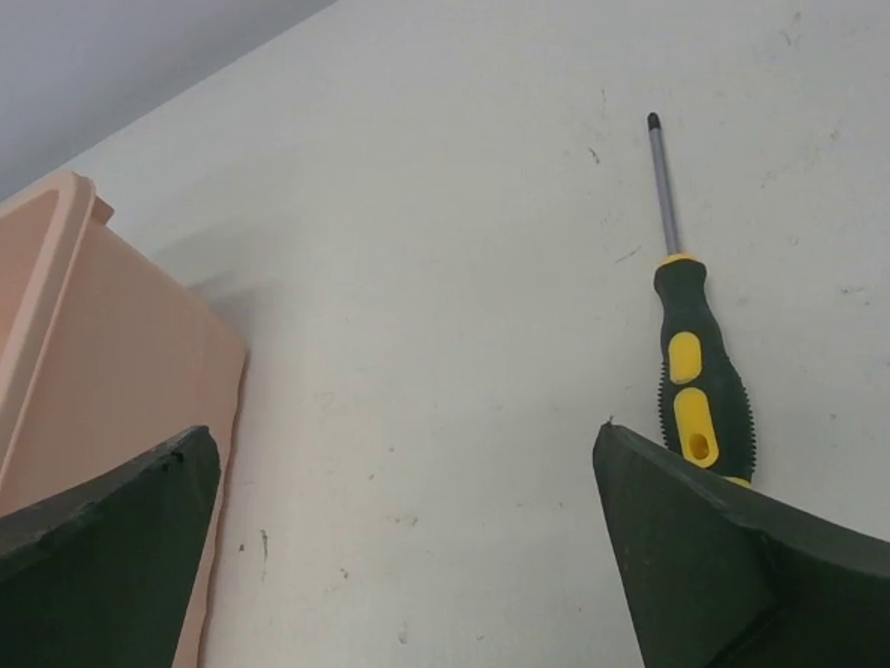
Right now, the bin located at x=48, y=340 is 19.2 cm from the gripper tips.
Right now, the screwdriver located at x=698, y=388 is 12.8 cm from the gripper tips.
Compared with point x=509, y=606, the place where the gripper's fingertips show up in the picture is higher.
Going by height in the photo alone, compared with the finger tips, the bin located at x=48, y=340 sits higher.
